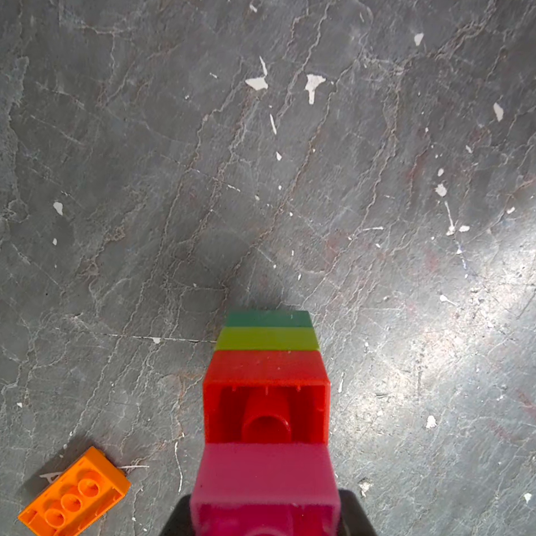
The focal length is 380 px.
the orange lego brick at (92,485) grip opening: 3.2 cm
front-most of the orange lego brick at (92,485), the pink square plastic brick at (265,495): the pink square plastic brick
